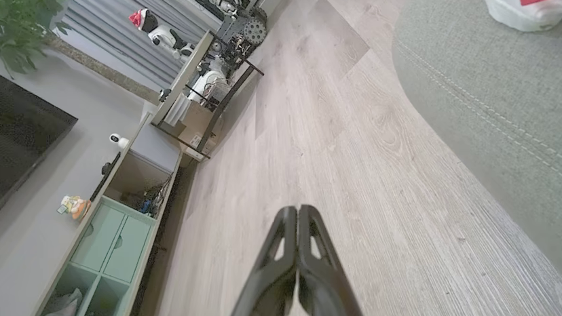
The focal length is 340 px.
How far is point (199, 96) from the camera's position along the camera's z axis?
2681mm

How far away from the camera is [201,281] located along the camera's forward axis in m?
1.423

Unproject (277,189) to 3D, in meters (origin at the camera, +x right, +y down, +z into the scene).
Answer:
(-0.012, 0.121, 1.279)

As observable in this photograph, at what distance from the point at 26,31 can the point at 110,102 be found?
0.749 meters

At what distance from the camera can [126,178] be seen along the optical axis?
2333 mm

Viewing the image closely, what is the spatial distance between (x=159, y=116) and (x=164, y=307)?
3.989 feet

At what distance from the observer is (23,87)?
2.456 meters

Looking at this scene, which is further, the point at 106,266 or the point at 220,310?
the point at 106,266

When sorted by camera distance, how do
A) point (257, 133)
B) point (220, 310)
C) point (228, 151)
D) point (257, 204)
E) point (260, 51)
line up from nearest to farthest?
point (220, 310), point (257, 204), point (257, 133), point (228, 151), point (260, 51)

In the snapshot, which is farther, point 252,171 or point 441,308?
point 252,171

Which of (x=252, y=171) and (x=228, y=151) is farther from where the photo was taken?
(x=228, y=151)

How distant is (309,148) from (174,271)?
1050 millimetres

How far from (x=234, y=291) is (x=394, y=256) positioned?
661mm

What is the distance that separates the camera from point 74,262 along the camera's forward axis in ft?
5.053

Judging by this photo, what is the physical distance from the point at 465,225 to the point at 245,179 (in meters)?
1.138

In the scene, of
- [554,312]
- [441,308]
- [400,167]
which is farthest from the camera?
[400,167]

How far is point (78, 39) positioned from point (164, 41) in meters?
0.793

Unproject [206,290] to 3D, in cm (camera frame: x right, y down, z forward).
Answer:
(-28.9, 52.2, 133.7)

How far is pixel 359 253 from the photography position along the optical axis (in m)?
0.763

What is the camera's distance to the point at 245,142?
192.5cm

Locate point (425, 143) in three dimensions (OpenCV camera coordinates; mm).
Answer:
(335, -33, 768)

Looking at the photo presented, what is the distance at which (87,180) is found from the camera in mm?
2271

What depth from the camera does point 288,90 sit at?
5.826ft
